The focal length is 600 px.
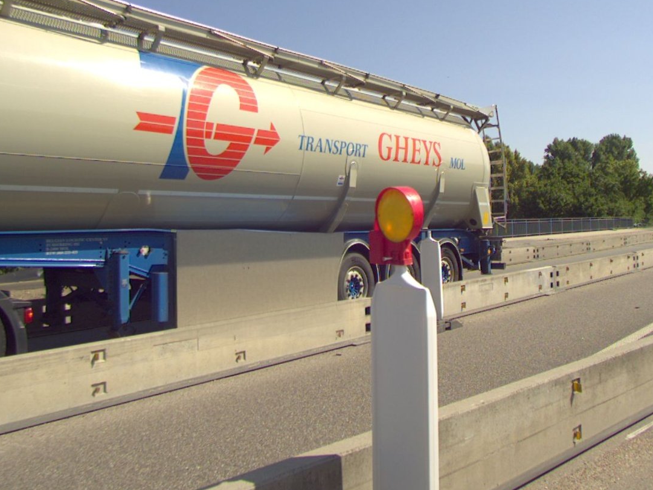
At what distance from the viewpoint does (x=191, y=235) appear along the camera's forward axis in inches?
291

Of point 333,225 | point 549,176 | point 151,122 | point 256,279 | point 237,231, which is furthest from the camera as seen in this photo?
point 549,176

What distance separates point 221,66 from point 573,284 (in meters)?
9.00

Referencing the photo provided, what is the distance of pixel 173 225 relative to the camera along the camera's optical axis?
7331 millimetres

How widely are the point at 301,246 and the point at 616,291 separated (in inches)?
280

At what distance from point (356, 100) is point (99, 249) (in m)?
4.64

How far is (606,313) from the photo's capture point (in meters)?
9.07

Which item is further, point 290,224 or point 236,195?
point 290,224

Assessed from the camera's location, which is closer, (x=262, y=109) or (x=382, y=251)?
(x=262, y=109)

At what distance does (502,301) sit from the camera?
33.7 feet

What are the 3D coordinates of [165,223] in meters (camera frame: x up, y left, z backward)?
(0.25, 1.94, -7.17)

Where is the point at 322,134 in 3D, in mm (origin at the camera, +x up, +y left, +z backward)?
(1507, 62, -8391)

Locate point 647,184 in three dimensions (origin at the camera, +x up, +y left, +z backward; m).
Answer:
(7.37, -40.34, -75.73)

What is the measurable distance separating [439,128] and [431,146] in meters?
0.64

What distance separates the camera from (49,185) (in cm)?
573

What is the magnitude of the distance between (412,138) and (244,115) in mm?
3751

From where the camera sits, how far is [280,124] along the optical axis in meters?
7.77

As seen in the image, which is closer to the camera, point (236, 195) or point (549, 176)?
point (236, 195)

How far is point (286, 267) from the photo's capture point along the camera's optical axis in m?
7.83

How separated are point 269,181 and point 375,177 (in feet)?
7.30

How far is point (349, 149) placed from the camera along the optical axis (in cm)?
882

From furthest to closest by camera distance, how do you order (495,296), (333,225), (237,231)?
(495,296) > (333,225) > (237,231)

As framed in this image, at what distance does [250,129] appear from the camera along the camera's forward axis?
24.2 ft
